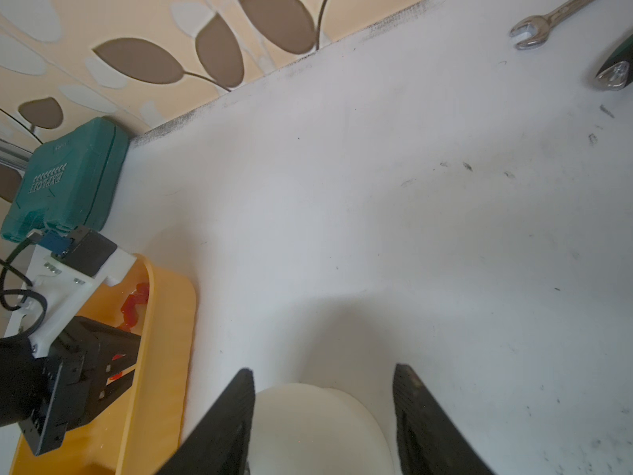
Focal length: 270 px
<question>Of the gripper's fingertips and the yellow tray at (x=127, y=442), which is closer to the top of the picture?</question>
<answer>The gripper's fingertips are closer to the top edge than the yellow tray at (x=127, y=442).</answer>
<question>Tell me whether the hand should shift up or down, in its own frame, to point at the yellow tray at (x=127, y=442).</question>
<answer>Move the gripper down.</answer>
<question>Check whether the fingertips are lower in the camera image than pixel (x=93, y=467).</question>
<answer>No.</answer>
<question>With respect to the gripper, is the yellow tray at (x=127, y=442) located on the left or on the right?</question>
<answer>Left, I think.</answer>
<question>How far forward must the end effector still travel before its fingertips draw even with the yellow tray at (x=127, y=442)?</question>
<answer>5.7 cm more.</answer>
